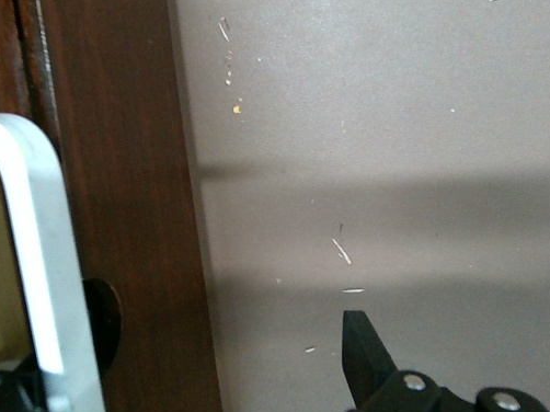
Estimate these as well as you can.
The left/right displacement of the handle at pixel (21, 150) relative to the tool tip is 43 mm left.
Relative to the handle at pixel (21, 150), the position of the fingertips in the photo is lower.
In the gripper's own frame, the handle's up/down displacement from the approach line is 70 mm up.
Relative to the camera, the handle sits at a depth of 101 mm.
